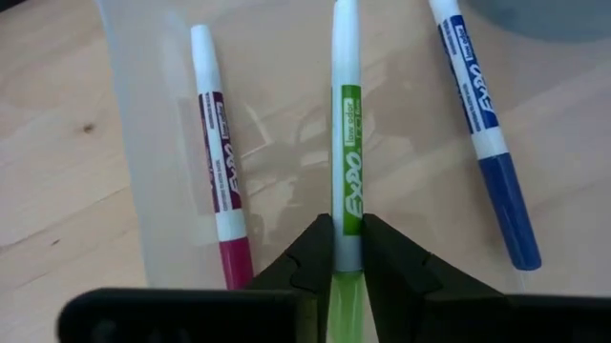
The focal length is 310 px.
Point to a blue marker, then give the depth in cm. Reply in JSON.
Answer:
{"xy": [482, 113], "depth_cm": 12.4}

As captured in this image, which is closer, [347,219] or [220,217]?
[347,219]

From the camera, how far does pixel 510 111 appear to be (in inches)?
5.45

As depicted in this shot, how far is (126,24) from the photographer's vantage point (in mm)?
136

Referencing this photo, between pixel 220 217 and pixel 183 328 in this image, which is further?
pixel 220 217

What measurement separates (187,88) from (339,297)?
107mm

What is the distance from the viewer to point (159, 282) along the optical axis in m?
0.128

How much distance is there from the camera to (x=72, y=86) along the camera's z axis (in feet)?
0.442

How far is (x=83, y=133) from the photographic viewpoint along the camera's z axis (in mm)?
133

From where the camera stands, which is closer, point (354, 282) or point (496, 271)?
point (354, 282)

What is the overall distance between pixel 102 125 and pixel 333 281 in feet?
0.389

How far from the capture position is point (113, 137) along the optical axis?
0.437 ft

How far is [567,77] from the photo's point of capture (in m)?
0.139

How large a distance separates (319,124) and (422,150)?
0.153 ft

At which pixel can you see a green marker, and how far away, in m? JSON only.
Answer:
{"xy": [346, 143], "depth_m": 0.097}

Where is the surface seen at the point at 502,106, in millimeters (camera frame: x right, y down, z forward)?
(88, -31, 139)

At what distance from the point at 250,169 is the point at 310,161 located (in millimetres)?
26

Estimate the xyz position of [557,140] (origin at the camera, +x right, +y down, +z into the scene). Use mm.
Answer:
(112, -15, 138)

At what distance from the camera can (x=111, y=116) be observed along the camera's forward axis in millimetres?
134

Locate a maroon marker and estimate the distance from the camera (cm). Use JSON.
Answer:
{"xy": [219, 163], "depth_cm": 12.1}
